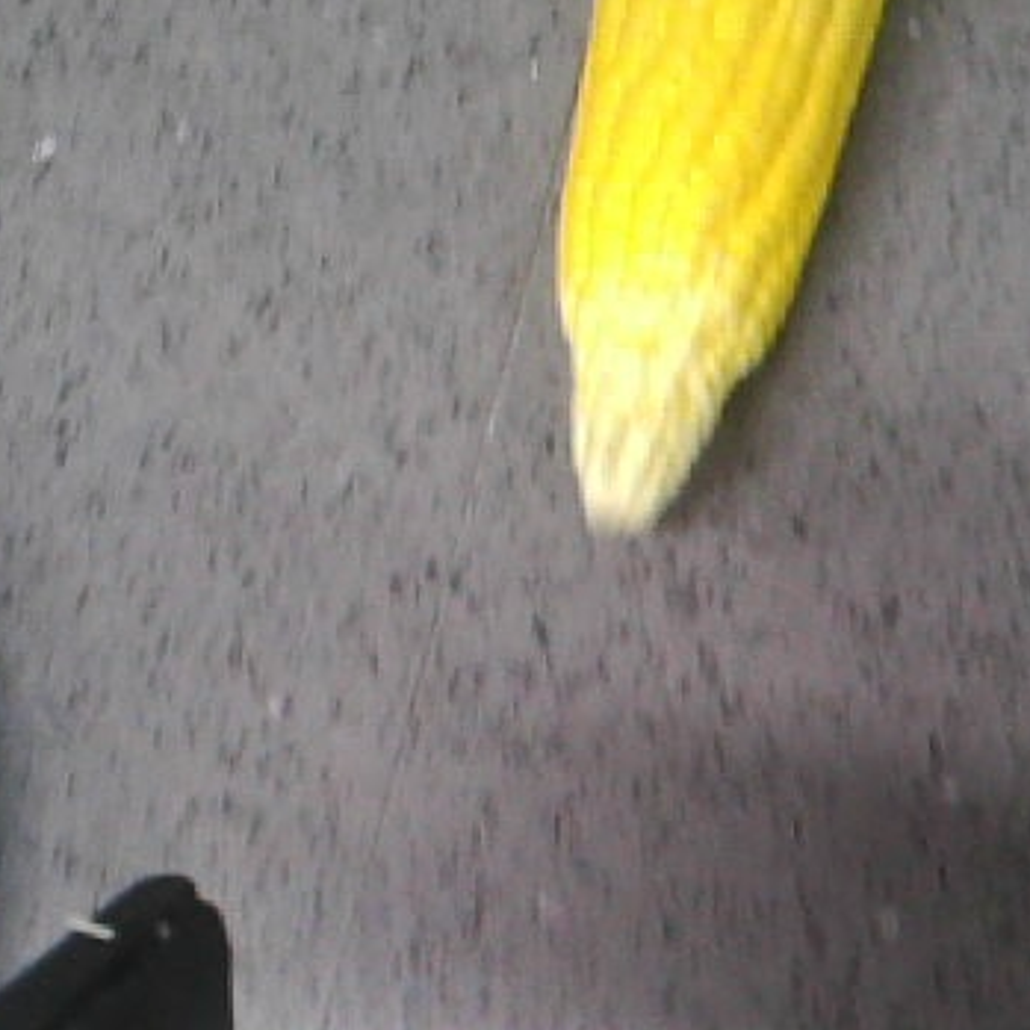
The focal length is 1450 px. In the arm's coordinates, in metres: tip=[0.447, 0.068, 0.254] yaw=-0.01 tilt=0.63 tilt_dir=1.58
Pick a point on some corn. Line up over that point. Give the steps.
Corn: at (736, 4)
Spot straight below the gripper: (705, 973)
Error right in the image ≈ 0.010 m
Error up in the image ≈ 0.152 m
Image right, in the arm's axes = (cos(yaw), sin(yaw)) = (cos(-0.01), sin(-0.01)) = (1.000, -0.010)
Image up, in the arm's axes = (-sin(yaw), cos(yaw)) = (0.010, 1.000)
Move = error right * image right + error up * image up = 0.010 * (1.000, -0.010) + 0.152 * (0.010, 1.000) = (0.012, 0.152) m
Target = tip + move = (0.447, 0.068) + (0.012, 0.152) = (0.459, 0.220) m
Length of the move = sqrt(0.012^2 + 0.152^2) = 0.152 m
Lined up before the move (within 0.02 m)? 0.152 >= 0.02, so no
